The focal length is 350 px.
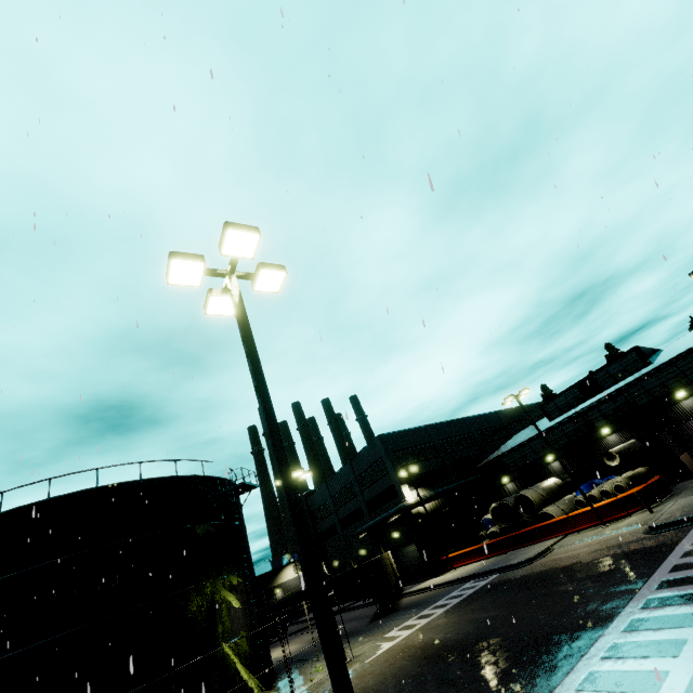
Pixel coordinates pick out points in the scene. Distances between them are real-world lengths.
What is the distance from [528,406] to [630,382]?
33.4m

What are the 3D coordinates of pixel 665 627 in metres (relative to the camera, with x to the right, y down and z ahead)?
(8.12, 7.15, 8.82)

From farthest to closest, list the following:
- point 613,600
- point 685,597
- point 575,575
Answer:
1. point 575,575
2. point 613,600
3. point 685,597

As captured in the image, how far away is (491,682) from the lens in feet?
32.6

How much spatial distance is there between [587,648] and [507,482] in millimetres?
31608

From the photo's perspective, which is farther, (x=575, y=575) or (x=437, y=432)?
(x=437, y=432)

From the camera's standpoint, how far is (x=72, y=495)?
1834cm

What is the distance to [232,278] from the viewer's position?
24.2ft

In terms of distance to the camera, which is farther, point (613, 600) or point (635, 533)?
point (635, 533)

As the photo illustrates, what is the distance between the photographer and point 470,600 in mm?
20109

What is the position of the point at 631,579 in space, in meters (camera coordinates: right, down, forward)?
(10.49, 8.58, 12.73)

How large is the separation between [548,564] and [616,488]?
992 centimetres

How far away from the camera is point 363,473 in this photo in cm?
4444

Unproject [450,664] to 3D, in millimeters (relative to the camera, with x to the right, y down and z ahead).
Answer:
(3753, 11415, 12445)

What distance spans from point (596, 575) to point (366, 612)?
2519 centimetres

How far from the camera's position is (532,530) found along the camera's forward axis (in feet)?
89.0

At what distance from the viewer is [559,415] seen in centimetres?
3656

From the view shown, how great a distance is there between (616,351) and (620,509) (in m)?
42.2

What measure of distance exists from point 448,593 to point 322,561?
3258cm

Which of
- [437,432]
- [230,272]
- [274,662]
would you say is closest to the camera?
[230,272]

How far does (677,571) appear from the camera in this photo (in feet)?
38.6

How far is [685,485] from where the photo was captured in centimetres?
2445

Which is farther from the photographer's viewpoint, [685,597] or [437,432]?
[437,432]
